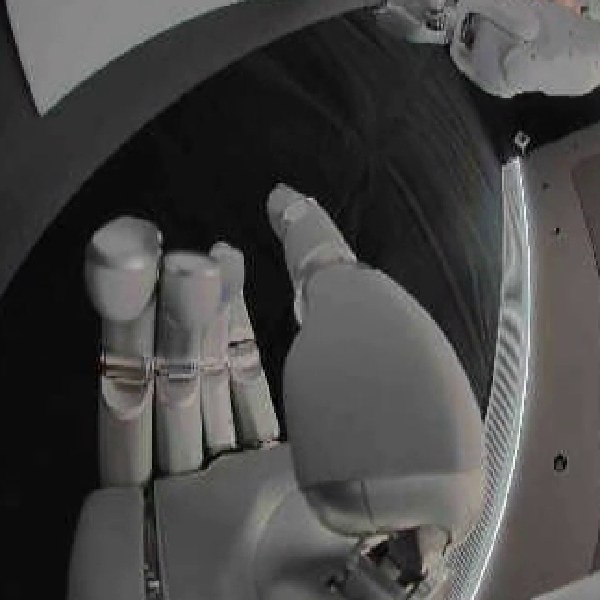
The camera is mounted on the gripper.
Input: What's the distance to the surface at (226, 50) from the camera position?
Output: 25.0 cm, roughly.
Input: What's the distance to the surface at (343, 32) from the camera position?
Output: 93.1 cm, roughly.
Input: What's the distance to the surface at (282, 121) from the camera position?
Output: 71.0 cm, roughly.
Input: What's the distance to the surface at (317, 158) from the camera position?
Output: 77.7 cm, roughly.
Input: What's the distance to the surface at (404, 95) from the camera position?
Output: 113.7 cm, roughly.
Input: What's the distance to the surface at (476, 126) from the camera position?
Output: 180.6 cm, roughly.
